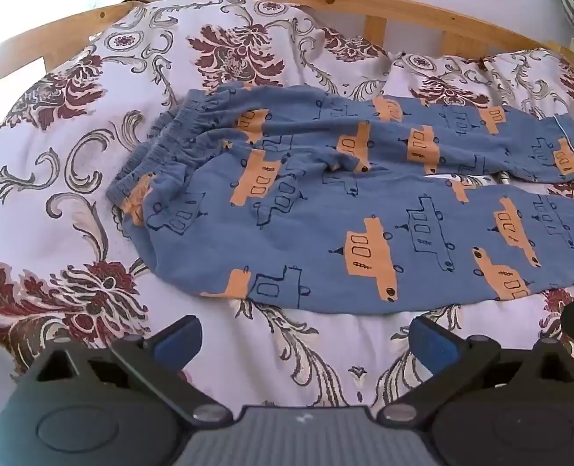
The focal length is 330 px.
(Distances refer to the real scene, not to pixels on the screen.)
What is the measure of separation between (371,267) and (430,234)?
3.13 inches

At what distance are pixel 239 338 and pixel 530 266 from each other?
0.283 m

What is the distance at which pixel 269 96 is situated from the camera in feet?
1.348

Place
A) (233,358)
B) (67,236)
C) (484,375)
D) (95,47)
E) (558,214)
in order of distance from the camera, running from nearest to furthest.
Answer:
(484,375) → (233,358) → (67,236) → (558,214) → (95,47)

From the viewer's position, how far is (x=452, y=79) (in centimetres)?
53.2

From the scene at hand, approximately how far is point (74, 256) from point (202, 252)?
10.5cm

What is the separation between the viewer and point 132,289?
22.1cm

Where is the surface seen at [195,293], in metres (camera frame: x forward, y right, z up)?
(0.227, -0.067, -0.044)

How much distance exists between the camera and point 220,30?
444mm

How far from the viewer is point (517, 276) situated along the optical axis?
9.54 inches

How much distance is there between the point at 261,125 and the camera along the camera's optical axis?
0.392m

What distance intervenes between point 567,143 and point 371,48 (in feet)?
1.376

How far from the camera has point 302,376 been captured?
18.7cm

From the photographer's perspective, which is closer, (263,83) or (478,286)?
(478,286)

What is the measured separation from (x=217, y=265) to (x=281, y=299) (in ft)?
0.181

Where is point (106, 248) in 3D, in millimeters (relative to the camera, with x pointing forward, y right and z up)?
(237, -149, -12)

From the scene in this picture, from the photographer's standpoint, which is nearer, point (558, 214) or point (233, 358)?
point (233, 358)

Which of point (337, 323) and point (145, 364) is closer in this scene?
point (145, 364)

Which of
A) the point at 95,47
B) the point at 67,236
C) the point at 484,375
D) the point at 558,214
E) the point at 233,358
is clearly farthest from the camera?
the point at 95,47

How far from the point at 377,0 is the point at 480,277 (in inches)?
25.46

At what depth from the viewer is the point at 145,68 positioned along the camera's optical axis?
35.9 cm

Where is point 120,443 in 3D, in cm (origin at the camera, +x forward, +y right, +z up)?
(4.5, -3.2, -3.8)

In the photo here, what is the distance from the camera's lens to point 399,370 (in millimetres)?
196
